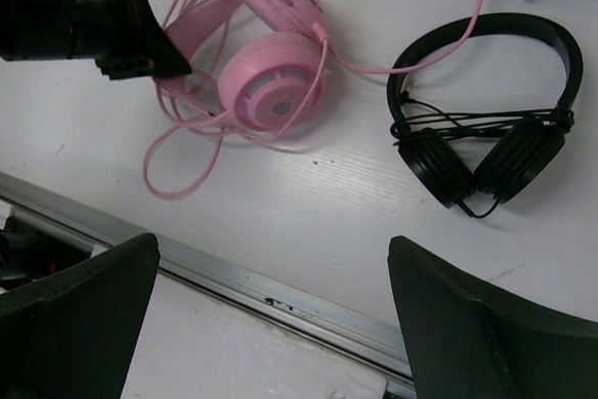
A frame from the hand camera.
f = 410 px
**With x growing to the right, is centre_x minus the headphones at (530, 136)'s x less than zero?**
yes

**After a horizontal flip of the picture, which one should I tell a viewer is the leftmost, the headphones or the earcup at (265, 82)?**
the headphones

